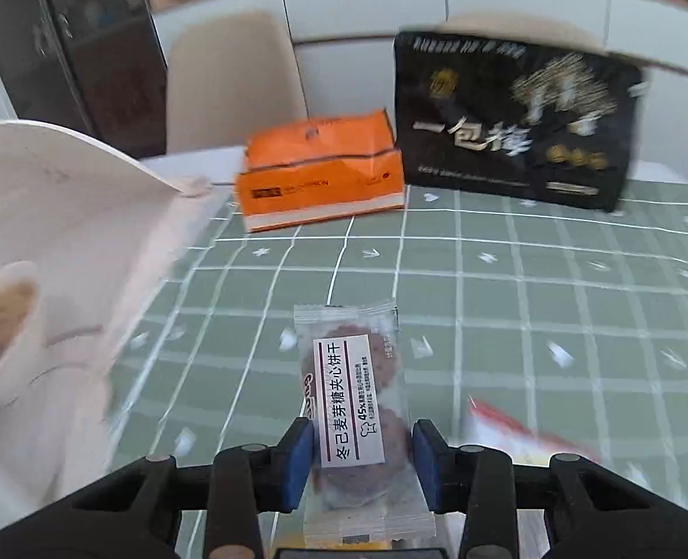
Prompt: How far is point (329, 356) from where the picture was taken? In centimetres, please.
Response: Point (329, 356) sits about 16 cm away.

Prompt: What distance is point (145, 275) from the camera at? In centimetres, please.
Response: 40 cm or so.

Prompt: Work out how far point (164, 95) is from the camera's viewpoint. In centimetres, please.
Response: 128 cm.

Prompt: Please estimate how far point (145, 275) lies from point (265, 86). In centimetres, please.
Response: About 80 cm apart.

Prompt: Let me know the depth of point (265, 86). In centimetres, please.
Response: Close to 103 cm.

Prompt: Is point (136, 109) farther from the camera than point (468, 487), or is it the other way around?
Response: Point (136, 109) lies farther out.

